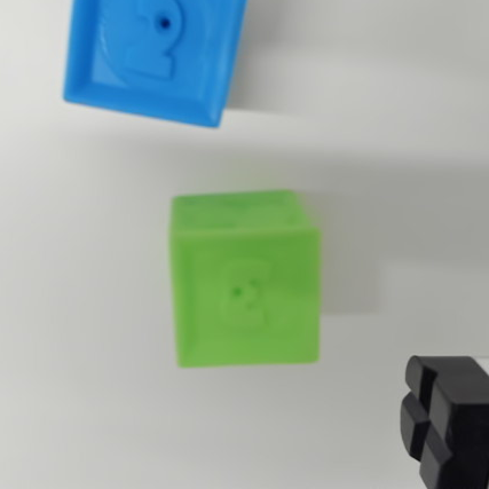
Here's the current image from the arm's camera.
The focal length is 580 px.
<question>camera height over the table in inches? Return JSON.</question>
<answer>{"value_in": 9.8}</answer>
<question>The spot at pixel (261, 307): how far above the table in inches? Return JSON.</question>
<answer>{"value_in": 2.0}</answer>
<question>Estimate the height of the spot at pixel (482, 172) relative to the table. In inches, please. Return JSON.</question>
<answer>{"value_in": 0.0}</answer>
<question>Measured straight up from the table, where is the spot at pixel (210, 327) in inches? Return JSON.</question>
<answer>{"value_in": 2.0}</answer>
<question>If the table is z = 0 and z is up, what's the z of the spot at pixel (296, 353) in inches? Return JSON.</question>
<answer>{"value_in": 2.1}</answer>
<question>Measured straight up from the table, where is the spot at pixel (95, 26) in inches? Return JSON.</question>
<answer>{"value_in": 2.0}</answer>
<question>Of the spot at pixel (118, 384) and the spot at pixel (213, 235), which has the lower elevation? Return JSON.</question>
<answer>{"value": "spot at pixel (118, 384)"}</answer>
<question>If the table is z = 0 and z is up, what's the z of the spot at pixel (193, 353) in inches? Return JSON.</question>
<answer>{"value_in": 2.1}</answer>
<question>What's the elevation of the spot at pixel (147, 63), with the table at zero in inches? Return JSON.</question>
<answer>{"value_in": 2.0}</answer>
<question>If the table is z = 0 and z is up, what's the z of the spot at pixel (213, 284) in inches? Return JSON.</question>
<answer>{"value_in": 2.0}</answer>
